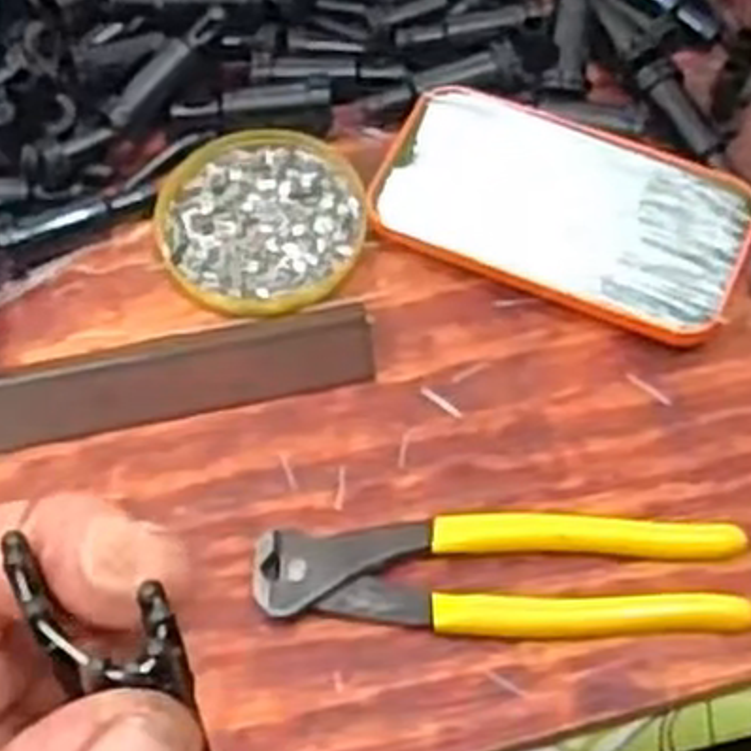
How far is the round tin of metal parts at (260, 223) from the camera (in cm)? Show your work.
Opposite edges: (153, 223), (367, 223)
Real size: about 8.7 cm
Size in pixels = 367 - 153 = 214 px
Focal length: about 1390 px
Depth = focal length * real size / size in pixels = 1390 * 8.7 / 214 = 56.5 cm
